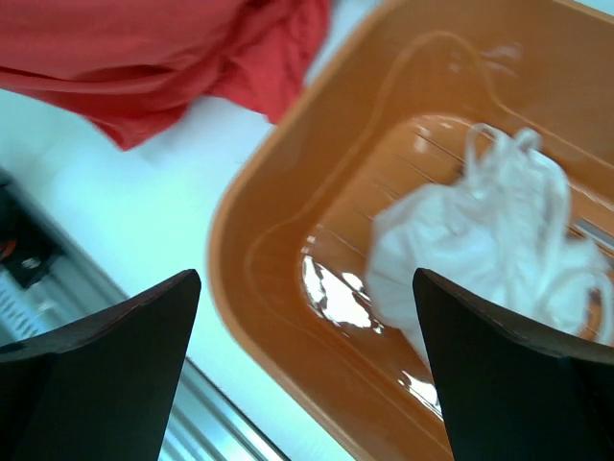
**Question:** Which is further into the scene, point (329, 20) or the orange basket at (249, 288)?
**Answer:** The farther one is point (329, 20).

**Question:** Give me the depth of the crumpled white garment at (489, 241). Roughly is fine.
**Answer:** Somewhere near 29 centimeters.

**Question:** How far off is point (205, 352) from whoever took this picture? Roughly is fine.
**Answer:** 39 centimeters, roughly.

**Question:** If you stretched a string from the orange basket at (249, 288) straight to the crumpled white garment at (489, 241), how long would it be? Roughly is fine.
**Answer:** Approximately 19 centimeters.

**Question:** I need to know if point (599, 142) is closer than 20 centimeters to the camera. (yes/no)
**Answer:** no

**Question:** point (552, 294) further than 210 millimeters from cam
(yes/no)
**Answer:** yes

